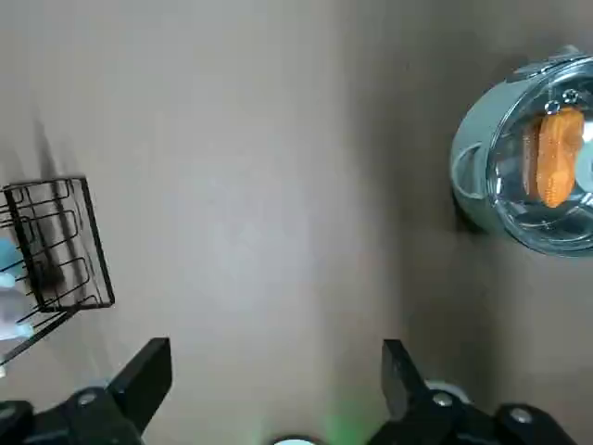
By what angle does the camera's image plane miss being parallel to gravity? 78°
